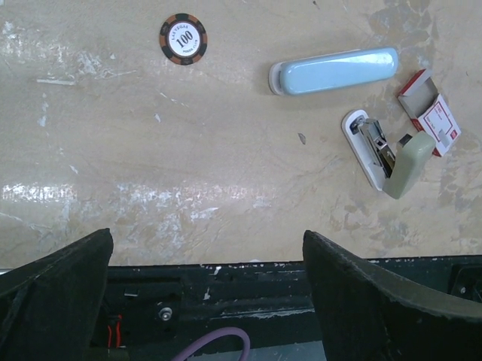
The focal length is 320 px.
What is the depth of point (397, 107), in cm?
36.1
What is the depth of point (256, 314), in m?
0.369
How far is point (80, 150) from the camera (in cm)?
26.7
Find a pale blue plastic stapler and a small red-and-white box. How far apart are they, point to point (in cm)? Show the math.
Pale blue plastic stapler: at (329, 71), depth ≈ 27.2 cm
Small red-and-white box: at (420, 98), depth ≈ 36.1 cm
Offset in the image plane ≈ 13.2 cm
Depth offset = 36.1 - 27.2 = 8.9 cm
Straight-line distance = √(offset in the image plane² + depth offset²) = √(13.2² + 8.9²) = 15.9 cm
